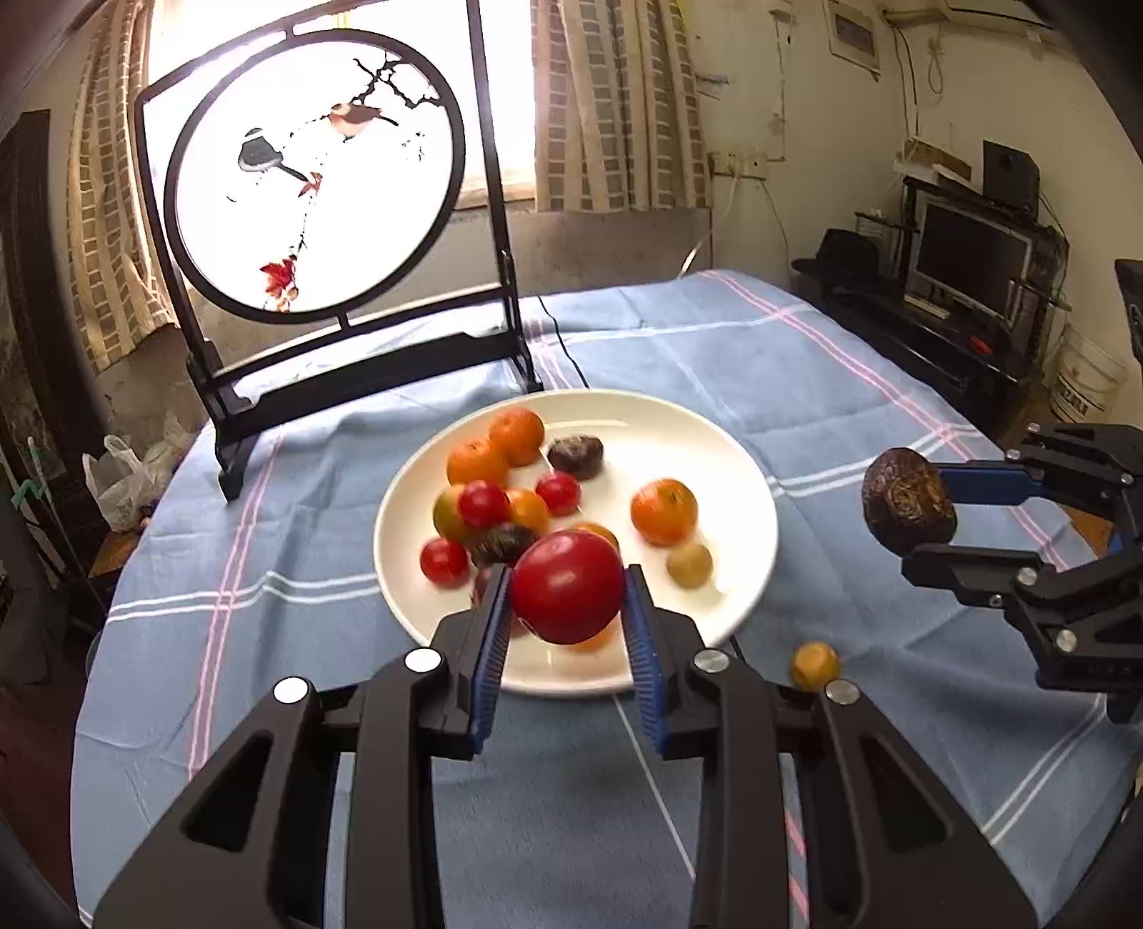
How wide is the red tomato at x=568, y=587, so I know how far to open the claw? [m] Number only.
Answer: 0.03
